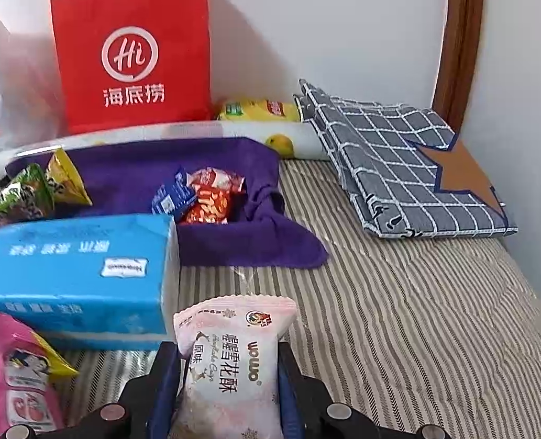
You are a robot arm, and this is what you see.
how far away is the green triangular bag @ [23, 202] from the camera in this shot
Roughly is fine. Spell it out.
ten inches
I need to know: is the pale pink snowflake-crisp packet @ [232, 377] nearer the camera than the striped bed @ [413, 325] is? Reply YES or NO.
YES
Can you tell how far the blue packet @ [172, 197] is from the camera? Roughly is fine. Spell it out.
twelve inches
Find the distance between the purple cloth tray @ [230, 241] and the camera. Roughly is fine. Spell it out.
ten inches
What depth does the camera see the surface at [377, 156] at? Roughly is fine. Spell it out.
sixteen inches
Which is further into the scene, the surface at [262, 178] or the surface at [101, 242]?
the surface at [262, 178]
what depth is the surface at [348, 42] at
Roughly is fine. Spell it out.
twenty inches
